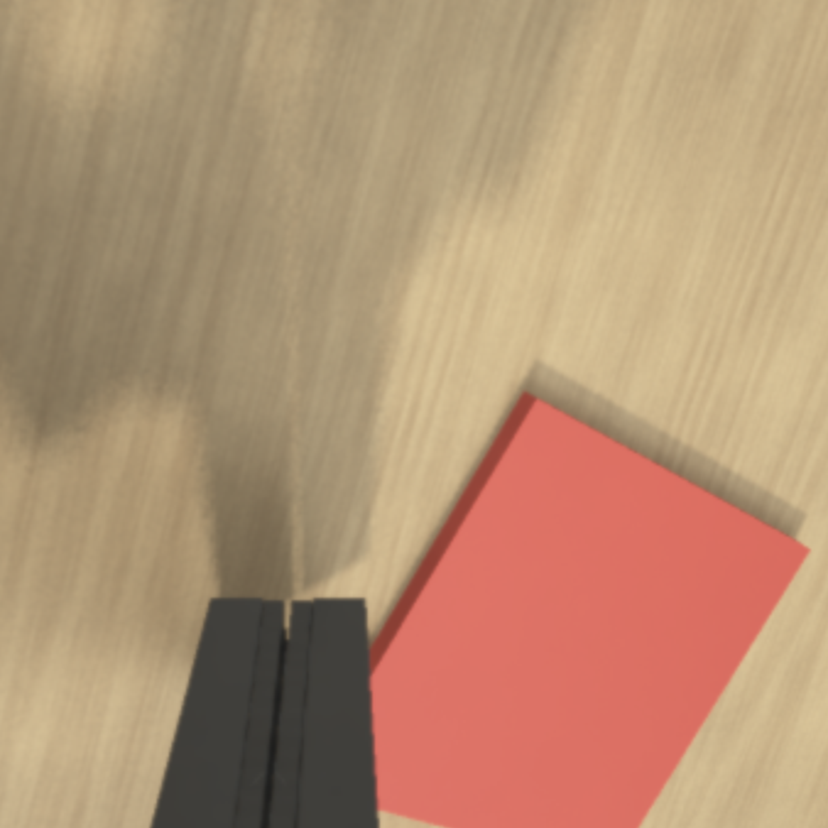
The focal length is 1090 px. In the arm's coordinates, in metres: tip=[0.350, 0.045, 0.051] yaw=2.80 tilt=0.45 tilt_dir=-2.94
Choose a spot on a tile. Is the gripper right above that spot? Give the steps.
Tile: at (564, 640)
Going straight down, the gripper lands at: (264, 611)
Gap right in the image ≈ 0.043 m
Gap up in the image ≈ -0.012 m
Image right, in the arm's axes = (cos(yaw), sin(yaw)) = (cos(2.80), sin(2.80)) = (-0.942, 0.335)
Image up, in the arm's axes = (-sin(yaw), cos(yaw)) = (-0.335, -0.942)
Move = gap right * image right + gap up * image up = 0.043 * (-0.942, 0.335) + (-0.012) * (-0.335, -0.942) = (-0.036, 0.026) m
New position = tip + move = (0.350, 0.045) + (-0.036, 0.026) = (0.314, 0.071) m
Distance to move = sqrt((-0.036)^2 + 0.026^2) = 0.044 m
Lined up (within 0.02 m)? 0.044 >= 0.02, so no
